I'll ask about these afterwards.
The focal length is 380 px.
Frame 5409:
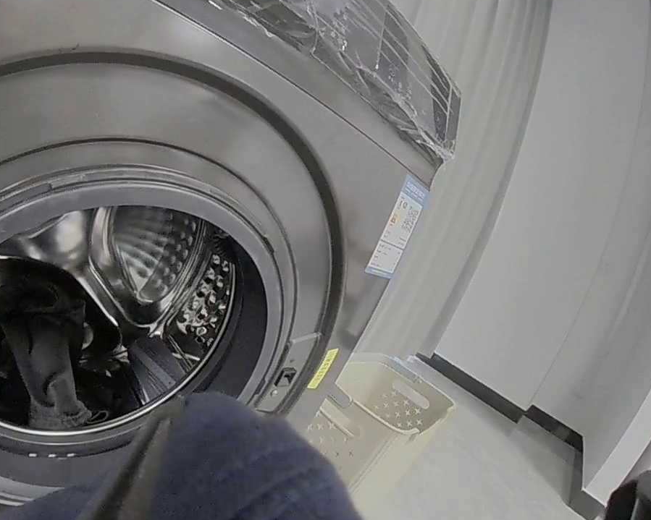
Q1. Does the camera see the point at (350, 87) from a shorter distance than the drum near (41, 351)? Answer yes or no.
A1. Yes.

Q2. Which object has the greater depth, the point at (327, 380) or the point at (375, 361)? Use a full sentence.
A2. Of the point at (327, 380) and the point at (375, 361), the one farther from the camera is the point at (375, 361).

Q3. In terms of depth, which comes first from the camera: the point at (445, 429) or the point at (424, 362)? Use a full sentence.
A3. Of the point at (445, 429) and the point at (424, 362), nearest the camera position is the point at (445, 429).

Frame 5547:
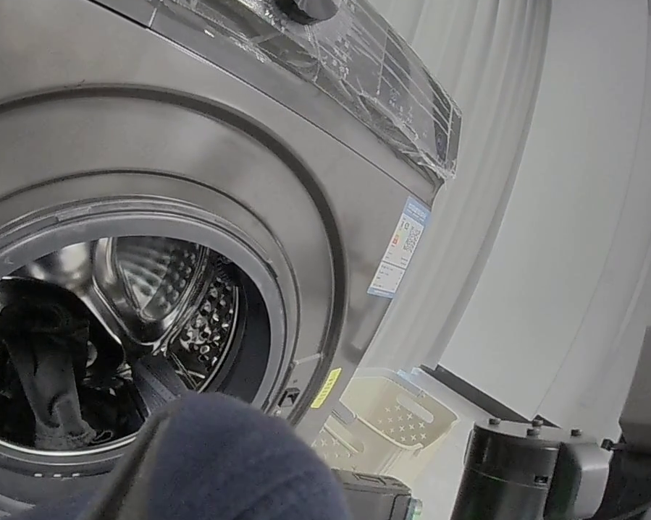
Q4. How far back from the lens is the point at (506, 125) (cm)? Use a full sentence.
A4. The distance from the camera to the point at (506, 125) comes out to 214.0 cm.

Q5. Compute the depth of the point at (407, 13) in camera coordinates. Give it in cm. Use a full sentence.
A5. Relative to the camera, the point at (407, 13) sits at a depth of 118.1 cm.

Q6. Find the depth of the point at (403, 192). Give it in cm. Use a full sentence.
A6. The camera sees the point at (403, 192) at a depth of 40.0 cm.

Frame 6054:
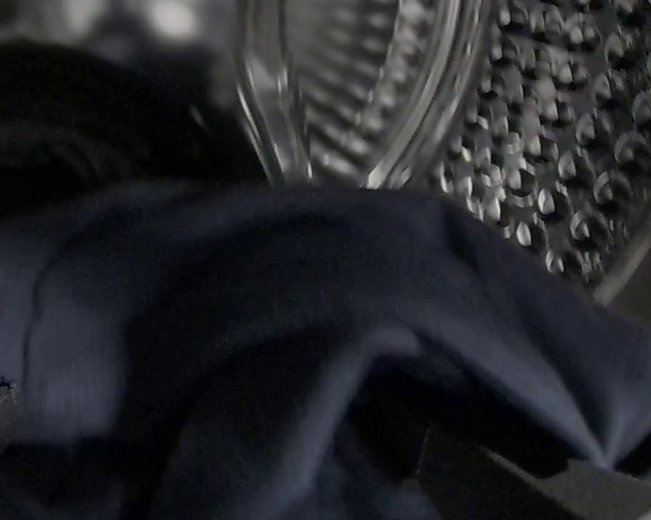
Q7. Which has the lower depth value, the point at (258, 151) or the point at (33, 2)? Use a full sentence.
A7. Of the point at (258, 151) and the point at (33, 2), the camera is closer to the point at (33, 2).

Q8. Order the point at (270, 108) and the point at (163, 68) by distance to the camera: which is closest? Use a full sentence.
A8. Comparing how far the point at (270, 108) and the point at (163, 68) are from the camera, the nearer is the point at (163, 68).

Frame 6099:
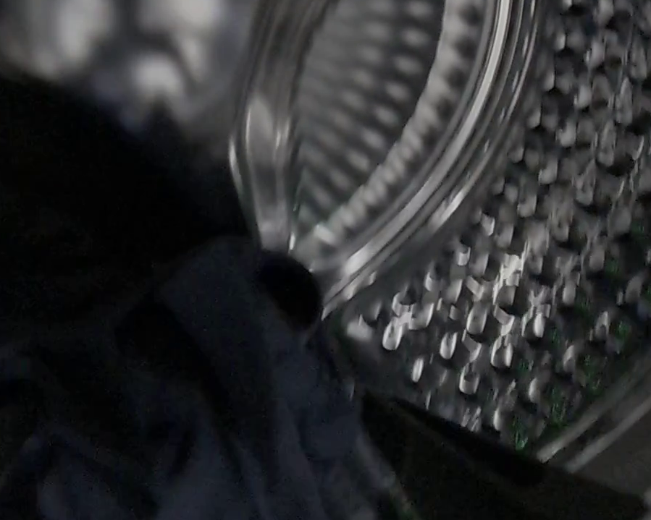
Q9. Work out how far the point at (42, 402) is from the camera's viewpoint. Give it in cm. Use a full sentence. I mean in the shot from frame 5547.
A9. The z-distance from the camera to the point at (42, 402) is 32.8 cm.

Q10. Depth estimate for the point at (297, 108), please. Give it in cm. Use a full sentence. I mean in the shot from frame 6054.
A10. The estimated depth of the point at (297, 108) from the camera is 22.8 cm.

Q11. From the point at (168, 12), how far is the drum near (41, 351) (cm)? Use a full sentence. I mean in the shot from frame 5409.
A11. The actual distance between the point at (168, 12) and the drum near (41, 351) is close to 39.3 cm.

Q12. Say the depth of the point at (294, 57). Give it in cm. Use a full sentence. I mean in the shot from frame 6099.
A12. The camera sees the point at (294, 57) at a depth of 15.6 cm.

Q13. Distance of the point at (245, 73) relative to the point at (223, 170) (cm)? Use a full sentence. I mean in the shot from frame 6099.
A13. A straight line from the point at (223, 170) to the point at (245, 73) would be 4.9 cm long.

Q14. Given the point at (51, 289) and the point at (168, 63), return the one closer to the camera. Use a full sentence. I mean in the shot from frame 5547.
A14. The nearer to the camera, of the point at (51, 289) and the point at (168, 63), is the point at (168, 63).

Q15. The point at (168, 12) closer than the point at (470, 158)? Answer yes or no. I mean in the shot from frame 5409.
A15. Yes.

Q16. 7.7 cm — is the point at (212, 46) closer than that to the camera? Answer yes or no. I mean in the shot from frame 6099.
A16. No.

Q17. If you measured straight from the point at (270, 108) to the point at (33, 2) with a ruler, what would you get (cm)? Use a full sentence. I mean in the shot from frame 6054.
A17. The vector from the point at (270, 108) to the point at (33, 2) has a length of 14.3 cm.

